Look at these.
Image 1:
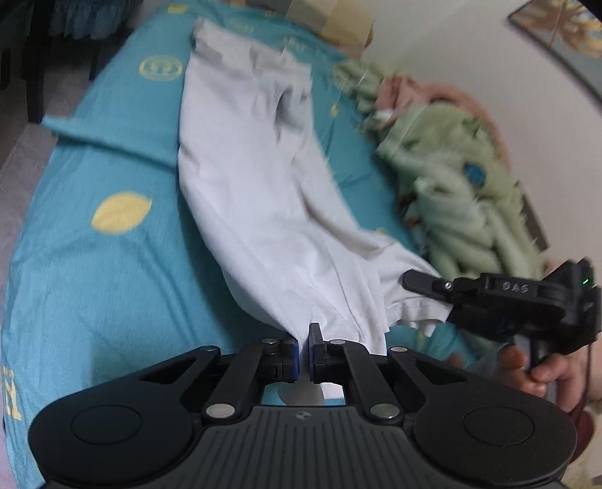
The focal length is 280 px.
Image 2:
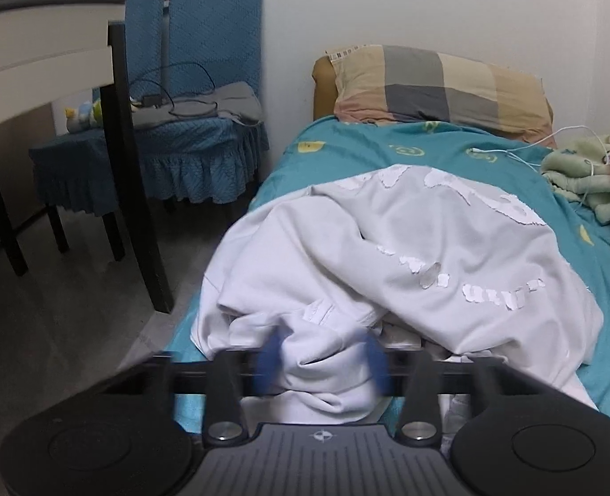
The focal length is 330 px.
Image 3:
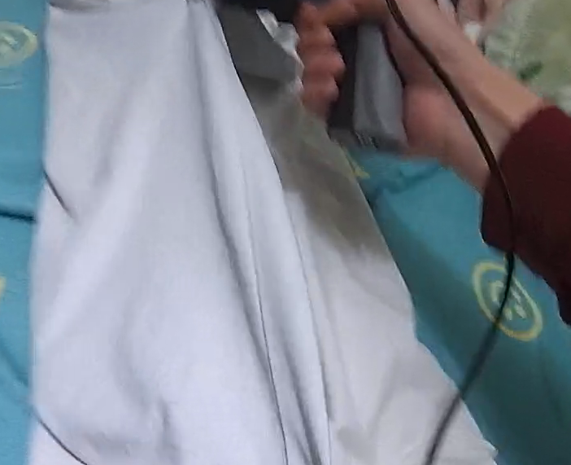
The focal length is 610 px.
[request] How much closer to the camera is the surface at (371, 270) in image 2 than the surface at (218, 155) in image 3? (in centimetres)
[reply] 20.4 cm
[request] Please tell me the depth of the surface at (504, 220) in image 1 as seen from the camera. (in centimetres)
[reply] About 47.0 cm
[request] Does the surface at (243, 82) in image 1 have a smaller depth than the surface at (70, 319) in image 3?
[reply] No
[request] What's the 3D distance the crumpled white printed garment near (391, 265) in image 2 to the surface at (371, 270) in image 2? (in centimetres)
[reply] About 1.2 cm
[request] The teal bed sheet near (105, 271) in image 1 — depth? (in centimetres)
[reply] About 19.8 cm
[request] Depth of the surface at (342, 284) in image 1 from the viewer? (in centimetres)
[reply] About 21.4 cm
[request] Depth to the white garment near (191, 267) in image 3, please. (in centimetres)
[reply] About 34.1 cm
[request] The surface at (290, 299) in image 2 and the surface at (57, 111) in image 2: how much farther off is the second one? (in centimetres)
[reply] About 105.5 cm
